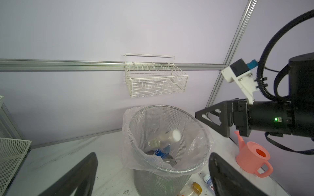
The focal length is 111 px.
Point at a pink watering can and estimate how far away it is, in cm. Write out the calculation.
Location: (251, 156)
Edges: (242, 168), (258, 144)
Size in the image = sqrt((258 - 242)^2 + (168 - 144)^2) = 29 px
Real size ≈ 14.7 cm
Distance from the camera = focal length * real size / size in the image = 111 * 14.7 / 29 = 56.3 cm
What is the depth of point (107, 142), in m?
0.621
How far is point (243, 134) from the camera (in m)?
0.214
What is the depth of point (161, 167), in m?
0.264
